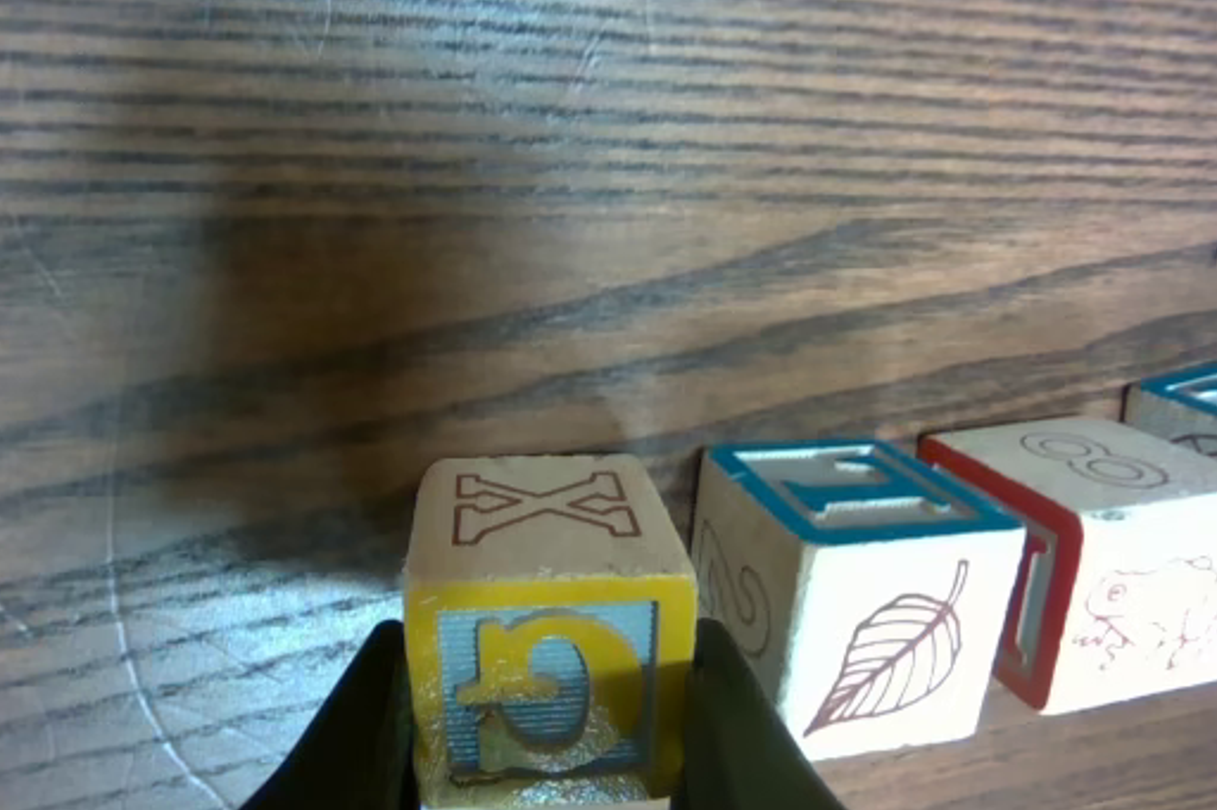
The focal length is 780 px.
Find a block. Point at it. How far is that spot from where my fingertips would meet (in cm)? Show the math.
Where the fingertips would meet: at (527, 667), depth ≈ 9.5 cm
Block: at (550, 580), depth ≈ 7.7 cm
Ahead = object depth − fingertip depth = 7.7 − 9.5 = -1.8 cm
Right of the fingertips ≈ 0.2 cm
Down from the fingertips ≈ -1.5 cm
Total distance = √(ahead² + right² + down²) = √((-1.8)² + 0.2² + (-1.5)²) = 2.4 cm
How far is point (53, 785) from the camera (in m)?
0.108
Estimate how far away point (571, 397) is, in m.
0.105
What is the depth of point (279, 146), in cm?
8.8
